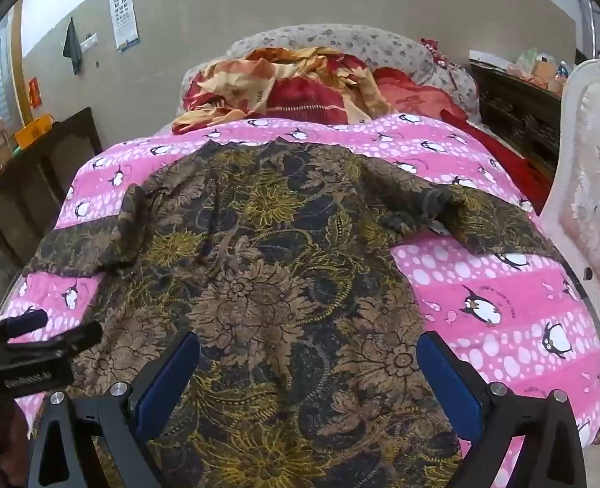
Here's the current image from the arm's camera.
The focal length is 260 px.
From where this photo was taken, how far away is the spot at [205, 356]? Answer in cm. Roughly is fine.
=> 21 centimetres
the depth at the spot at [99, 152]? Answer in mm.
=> 1410 millimetres
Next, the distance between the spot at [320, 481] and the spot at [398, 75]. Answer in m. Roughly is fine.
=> 1.16 metres
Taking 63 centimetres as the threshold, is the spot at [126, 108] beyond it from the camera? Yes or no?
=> yes
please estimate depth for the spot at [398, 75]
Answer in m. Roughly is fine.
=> 0.82 metres
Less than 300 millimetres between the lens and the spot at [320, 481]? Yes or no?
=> yes
